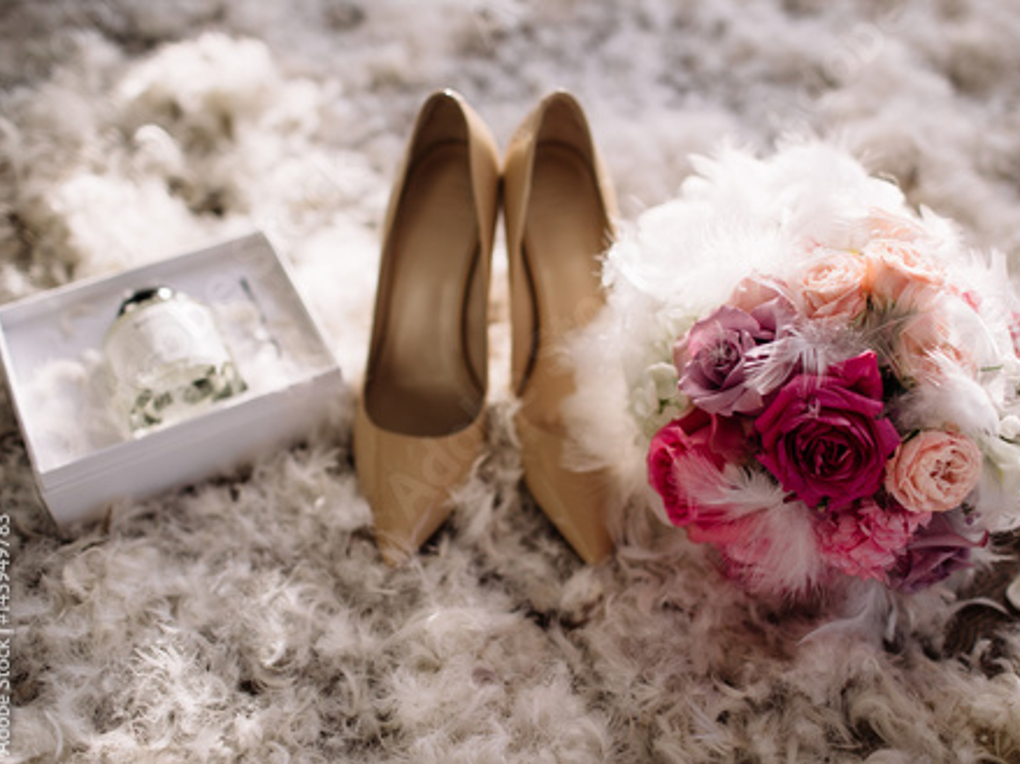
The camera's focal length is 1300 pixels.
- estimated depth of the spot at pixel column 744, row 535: 0.515 metres
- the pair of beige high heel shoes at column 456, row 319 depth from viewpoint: 0.639 metres
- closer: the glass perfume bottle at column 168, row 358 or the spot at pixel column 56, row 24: the glass perfume bottle at column 168, row 358
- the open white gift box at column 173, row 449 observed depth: 0.576 metres
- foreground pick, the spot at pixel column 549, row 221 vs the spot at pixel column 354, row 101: the spot at pixel column 549, row 221
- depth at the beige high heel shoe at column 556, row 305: 0.635 metres
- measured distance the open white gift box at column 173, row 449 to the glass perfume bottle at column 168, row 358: 0.040 metres
